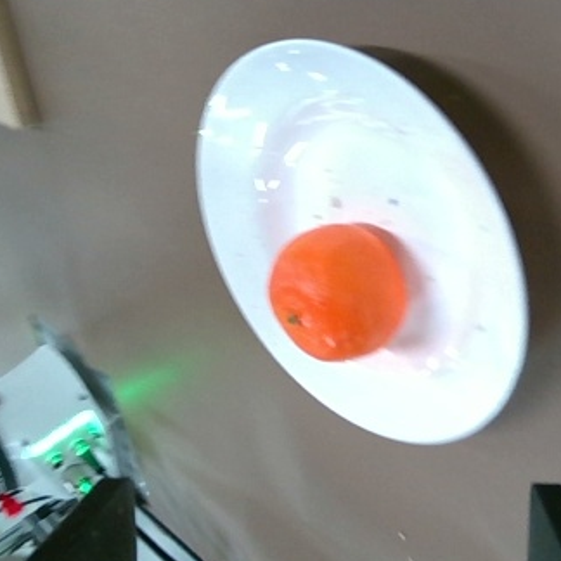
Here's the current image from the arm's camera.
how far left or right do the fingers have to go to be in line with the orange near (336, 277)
0.9 centimeters to the left
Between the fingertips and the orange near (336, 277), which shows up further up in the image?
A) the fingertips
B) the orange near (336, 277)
B)
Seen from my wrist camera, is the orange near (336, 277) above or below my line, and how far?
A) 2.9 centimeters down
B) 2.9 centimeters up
B)
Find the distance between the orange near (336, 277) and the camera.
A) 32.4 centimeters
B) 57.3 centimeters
A)
